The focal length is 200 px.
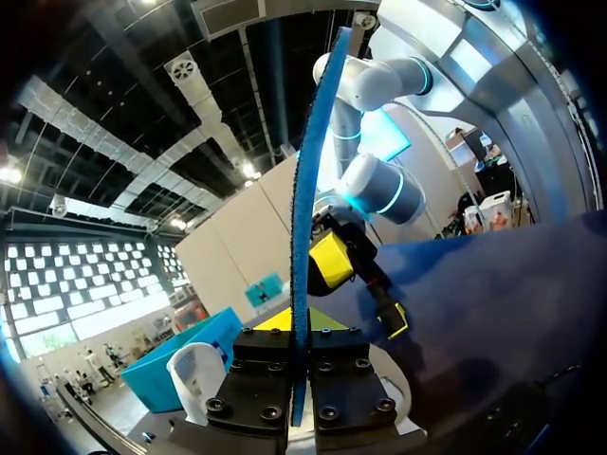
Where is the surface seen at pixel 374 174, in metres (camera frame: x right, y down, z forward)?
(0.135, -0.107, 0.346)

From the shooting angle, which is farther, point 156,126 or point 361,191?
point 156,126

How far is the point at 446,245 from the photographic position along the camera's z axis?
39.6cm

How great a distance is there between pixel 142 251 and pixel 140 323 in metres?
2.671

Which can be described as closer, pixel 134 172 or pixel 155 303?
pixel 134 172

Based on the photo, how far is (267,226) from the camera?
224.4 cm

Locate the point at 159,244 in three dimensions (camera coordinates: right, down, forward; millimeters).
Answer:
(-5369, 443, 6218)

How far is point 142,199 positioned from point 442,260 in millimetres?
6983

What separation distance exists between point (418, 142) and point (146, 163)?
5.543 meters

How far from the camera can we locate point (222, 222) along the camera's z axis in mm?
2338

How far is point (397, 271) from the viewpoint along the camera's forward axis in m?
0.473

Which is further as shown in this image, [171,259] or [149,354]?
[171,259]

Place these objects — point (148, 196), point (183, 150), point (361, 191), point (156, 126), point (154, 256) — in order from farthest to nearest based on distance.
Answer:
1. point (154, 256)
2. point (148, 196)
3. point (183, 150)
4. point (156, 126)
5. point (361, 191)

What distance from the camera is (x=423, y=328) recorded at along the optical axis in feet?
0.722

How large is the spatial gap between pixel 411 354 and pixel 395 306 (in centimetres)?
8.6

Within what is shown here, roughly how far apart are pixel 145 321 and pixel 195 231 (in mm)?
5404

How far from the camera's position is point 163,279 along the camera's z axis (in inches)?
231.17

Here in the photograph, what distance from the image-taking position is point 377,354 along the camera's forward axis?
4.71 inches

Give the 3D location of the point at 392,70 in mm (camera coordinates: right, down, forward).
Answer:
(213, -381, 319)

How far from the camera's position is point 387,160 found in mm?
1648

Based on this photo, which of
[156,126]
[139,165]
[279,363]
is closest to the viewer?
[279,363]

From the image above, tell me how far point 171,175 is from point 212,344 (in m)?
5.733

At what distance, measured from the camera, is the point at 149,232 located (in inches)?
231.28
